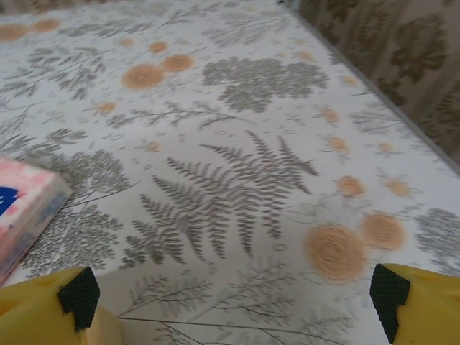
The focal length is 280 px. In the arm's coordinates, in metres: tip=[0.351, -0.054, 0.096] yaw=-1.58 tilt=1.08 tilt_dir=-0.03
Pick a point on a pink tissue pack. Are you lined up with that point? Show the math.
Pink tissue pack: pixel (34, 193)
Spot straight below the gripper: (230, 322)
Offset right in the picture ≈ -0.121 m
Offset up in the picture ≈ 0.067 m
Picture right, in the arm's axes = (cos(yaw), sin(yaw)) = (cos(-1.58), sin(-1.58)) = (-0.009, -1.000)
Picture up, in the arm's axes = (-sin(yaw), cos(yaw)) = (1.000, -0.009)
Move = offset right × picture right + offset up × picture up = -0.121 × (-0.009, -1.000) + 0.067 × (1.000, -0.009) = (0.068, 0.120) m
New position = tip + move = (0.351, -0.054) + (0.068, 0.120) = (0.419, 0.066) m
Length of the move = √(0.068² + 0.120²) = 0.138 m
Lined up (within 0.02 m)? 0.138 ≥ 0.02, so no
